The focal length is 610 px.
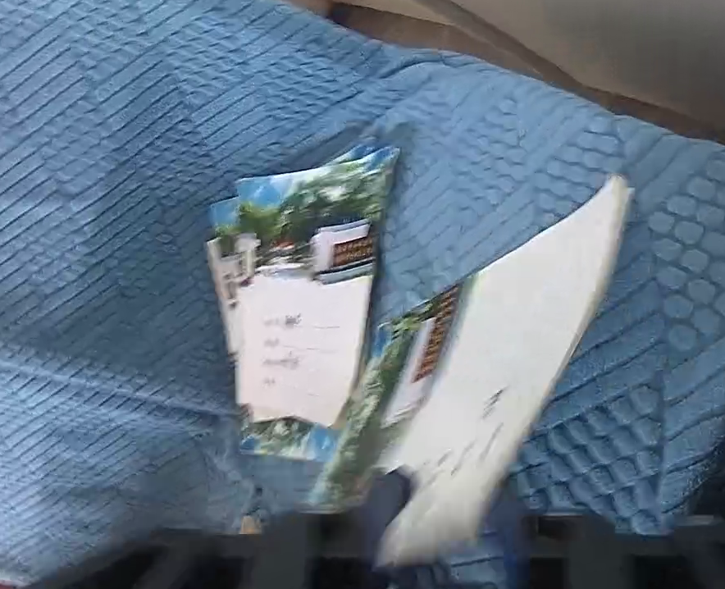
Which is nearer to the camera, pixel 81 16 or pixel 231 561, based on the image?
pixel 231 561

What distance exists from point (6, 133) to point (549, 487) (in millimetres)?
436

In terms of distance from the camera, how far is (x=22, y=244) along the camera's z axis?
44.3 cm

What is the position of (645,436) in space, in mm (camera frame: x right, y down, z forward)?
(101, 50, 199)

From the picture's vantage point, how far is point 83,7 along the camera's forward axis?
1.193ft

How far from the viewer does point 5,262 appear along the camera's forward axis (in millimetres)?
442

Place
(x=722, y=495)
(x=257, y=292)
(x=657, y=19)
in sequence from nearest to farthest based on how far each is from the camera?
(x=722, y=495), (x=657, y=19), (x=257, y=292)

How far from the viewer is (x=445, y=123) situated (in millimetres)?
360

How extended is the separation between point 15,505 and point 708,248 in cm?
61.0

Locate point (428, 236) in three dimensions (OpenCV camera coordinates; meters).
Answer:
(0.038, -0.034, 0.351)

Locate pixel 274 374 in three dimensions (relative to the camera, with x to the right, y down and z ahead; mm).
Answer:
(-68, 60, 463)

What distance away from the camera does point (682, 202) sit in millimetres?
203

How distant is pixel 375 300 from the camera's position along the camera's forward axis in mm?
383

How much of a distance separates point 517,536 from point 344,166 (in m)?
0.359

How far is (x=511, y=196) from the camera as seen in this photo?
0.974 ft

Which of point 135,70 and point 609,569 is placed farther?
point 135,70

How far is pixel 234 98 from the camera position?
0.434m

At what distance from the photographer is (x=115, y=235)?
469 mm

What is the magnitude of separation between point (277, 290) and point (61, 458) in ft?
0.845

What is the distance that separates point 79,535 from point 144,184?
13.39 inches

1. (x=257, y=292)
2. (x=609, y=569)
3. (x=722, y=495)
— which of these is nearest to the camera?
(x=609, y=569)

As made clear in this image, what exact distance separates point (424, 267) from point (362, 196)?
83 mm
